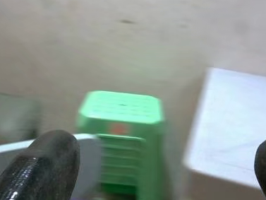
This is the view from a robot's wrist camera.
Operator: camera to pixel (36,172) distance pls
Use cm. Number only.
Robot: 6.9
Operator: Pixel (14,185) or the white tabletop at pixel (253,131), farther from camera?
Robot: white tabletop at pixel (253,131)
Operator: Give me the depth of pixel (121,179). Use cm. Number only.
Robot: 91.7
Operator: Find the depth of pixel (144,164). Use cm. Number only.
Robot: 90.1
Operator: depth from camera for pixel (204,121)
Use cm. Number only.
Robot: 50.8
